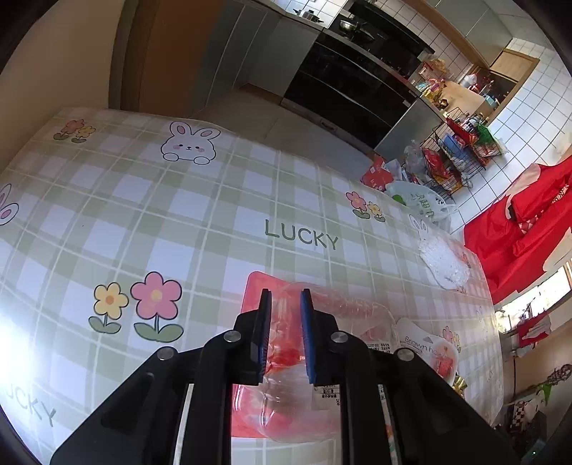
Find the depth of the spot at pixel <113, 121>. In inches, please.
8.1 inches

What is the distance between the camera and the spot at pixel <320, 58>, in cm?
123.9 centimetres

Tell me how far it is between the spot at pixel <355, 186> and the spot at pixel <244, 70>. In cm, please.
144.1 centimetres

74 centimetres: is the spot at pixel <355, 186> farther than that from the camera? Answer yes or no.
No

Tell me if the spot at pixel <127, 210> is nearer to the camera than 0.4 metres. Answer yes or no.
Yes

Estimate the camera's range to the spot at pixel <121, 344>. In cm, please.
11.0 centimetres

